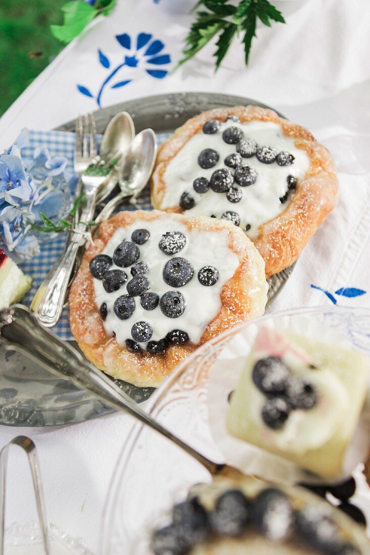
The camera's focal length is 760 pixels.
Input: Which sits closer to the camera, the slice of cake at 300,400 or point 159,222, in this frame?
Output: the slice of cake at 300,400
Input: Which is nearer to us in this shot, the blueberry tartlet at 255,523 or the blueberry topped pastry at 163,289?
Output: the blueberry tartlet
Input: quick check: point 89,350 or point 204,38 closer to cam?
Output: point 89,350
